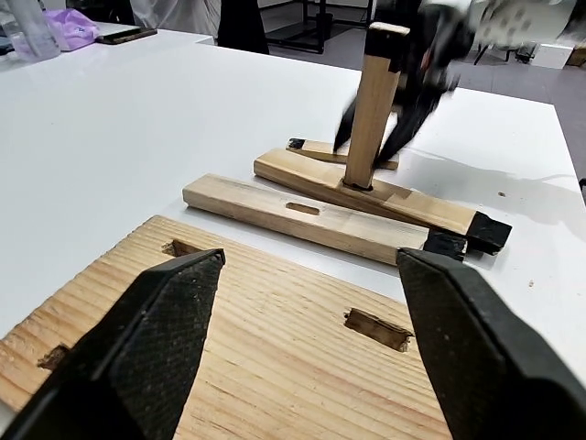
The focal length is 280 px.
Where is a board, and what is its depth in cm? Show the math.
Location: (318, 179)
Endpoints: (256, 159), (505, 239)
Apparent span = √((505 - 256)² + (239 - 159)²) = 262 px
True span ≈ 24.3 cm
Distance from the camera = focal length × true span / apparent span = 280 × 24.3 / 262 = 26.0 cm
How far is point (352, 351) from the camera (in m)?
0.152
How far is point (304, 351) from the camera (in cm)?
15.1
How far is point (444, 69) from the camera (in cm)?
23.9
